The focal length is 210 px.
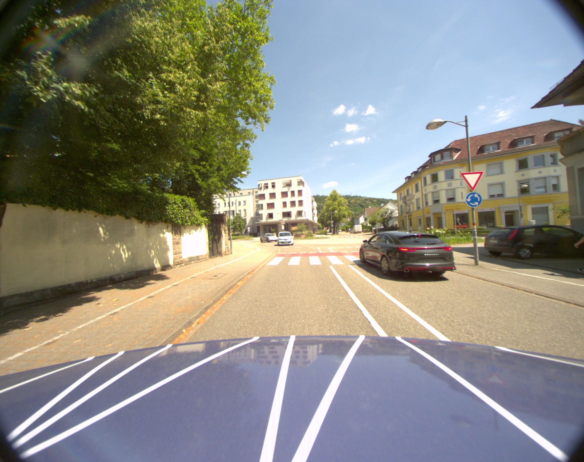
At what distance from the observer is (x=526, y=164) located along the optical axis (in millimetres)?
31939

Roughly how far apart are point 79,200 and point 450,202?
132 feet

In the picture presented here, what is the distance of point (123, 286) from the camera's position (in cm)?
630

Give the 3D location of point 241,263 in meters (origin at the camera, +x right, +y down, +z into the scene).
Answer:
(-2.74, 1.61, 10.88)

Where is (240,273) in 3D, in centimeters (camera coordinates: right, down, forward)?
(-202, 154, 792)

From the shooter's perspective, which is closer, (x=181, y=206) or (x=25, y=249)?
(x=25, y=249)

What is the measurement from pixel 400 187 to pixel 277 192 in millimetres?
31458

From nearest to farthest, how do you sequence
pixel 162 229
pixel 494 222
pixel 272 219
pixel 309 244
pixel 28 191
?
1. pixel 28 191
2. pixel 162 229
3. pixel 309 244
4. pixel 494 222
5. pixel 272 219

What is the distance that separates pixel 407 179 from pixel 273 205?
3423cm

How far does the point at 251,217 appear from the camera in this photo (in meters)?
67.6

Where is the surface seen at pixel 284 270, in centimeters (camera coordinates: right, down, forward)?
(-36, 158, 879)

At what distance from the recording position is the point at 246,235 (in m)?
58.2

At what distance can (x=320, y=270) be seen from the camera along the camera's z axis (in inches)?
334

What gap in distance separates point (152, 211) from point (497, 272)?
40.9 ft

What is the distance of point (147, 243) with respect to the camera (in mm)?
7369

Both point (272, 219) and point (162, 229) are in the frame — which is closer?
point (162, 229)

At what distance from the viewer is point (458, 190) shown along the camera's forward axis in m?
31.2

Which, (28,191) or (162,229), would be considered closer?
(28,191)

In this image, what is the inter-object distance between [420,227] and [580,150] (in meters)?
32.4

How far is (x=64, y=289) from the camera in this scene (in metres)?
4.83

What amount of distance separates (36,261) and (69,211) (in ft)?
4.06

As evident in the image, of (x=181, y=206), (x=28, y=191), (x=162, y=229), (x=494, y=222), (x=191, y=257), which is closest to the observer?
(x=28, y=191)

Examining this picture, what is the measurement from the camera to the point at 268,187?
65.2m
